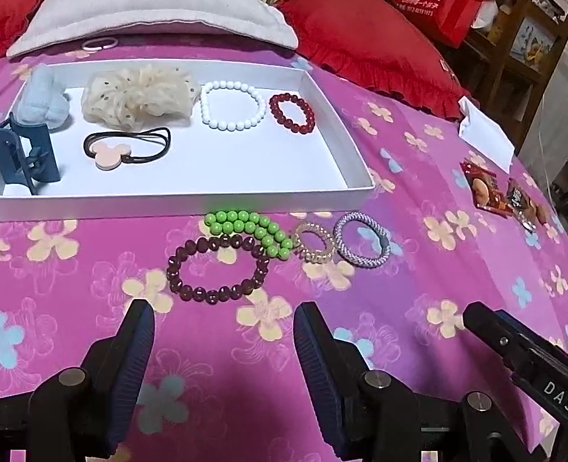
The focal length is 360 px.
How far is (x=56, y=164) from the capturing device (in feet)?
0.806

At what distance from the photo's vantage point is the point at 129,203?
248 mm

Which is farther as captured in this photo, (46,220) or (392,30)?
(392,30)

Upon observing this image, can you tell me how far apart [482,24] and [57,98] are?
1327 mm

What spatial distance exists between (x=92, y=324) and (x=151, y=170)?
14.8 cm

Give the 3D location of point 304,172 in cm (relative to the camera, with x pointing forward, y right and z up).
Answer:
(35.1, 2.1, 5.7)

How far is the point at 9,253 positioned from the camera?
0.210m

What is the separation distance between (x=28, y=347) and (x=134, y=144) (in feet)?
0.671

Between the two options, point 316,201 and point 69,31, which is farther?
point 69,31

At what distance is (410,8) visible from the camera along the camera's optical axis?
1070 millimetres

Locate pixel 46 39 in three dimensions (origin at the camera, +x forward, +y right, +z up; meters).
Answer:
(0.353, -0.307, 0.262)

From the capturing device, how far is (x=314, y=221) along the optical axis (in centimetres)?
31.6

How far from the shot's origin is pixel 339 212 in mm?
332

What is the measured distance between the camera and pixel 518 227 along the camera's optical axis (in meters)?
0.422

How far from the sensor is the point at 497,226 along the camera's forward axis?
404 mm

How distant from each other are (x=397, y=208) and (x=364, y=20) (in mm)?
371

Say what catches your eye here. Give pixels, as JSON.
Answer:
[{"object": "white bead bracelet", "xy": [231, 106]}, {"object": "black hair tie", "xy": [127, 148]}]

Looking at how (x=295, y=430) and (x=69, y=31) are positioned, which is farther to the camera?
(x=69, y=31)
